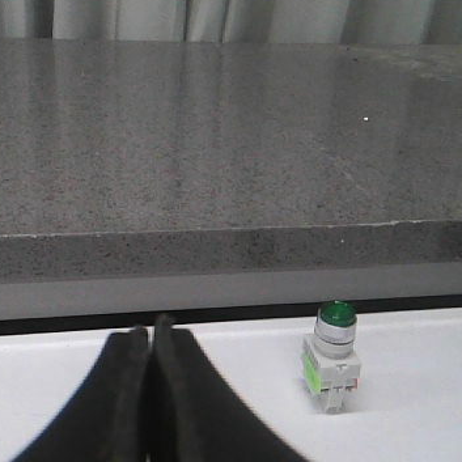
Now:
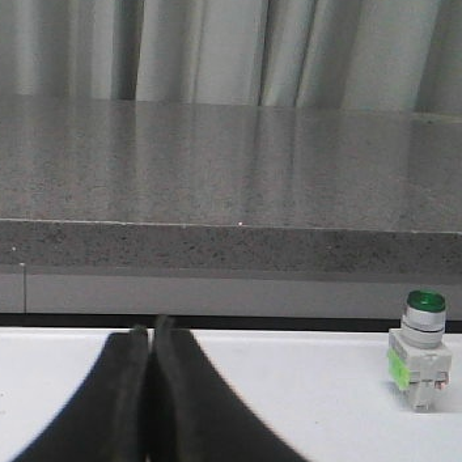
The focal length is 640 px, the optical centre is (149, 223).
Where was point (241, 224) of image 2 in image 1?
[158, 228]
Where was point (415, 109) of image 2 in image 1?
[342, 39]
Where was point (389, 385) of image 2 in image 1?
[302, 383]
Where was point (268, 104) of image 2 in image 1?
[194, 39]
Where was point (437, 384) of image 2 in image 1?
[347, 388]
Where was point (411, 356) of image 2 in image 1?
[323, 367]
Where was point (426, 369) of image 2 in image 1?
[336, 378]
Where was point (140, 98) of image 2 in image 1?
[58, 35]
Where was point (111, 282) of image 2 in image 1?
[26, 289]
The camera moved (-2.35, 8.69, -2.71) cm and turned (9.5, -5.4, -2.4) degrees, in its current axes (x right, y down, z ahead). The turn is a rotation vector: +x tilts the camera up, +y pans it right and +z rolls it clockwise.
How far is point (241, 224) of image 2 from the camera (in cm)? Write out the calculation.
Same point in image 1: (158, 228)
Lens distortion: small
Without the rotation = (158, 228) rotated by (-9.5, 5.4, 2.4) degrees = (217, 337)
Disparity in y = 337 - 224 = 113 px
Pixels from centre = 337 - 223 = 114 px
Depth = (focal length · move down - pixels from centre · move ahead) / disparity = (640 · 8.69 - 114 · (-2.71)) / 113 = (5561.6 - (-308.94)) / 113 = 5870.54 / 113 = 52.0 cm
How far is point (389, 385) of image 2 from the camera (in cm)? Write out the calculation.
Same point in image 1: (302, 383)
Lens distortion: small
Without the rotation = (302, 383) rotated by (-9.5, 5.4, 2.4) degrees = (369, 517)
Disparity in y = 517 - 385 = 132 px
Pixels from centre = 517 - 223 = 294 px
Depth = (focal length · move down - pixels from centre · move ahead) / disparity = (640 · 8.69 - 294 · (-2.71)) / 132 = (5561.6 - (-796.74)) / 132 = 6358.34 / 132 = 48.2 cm
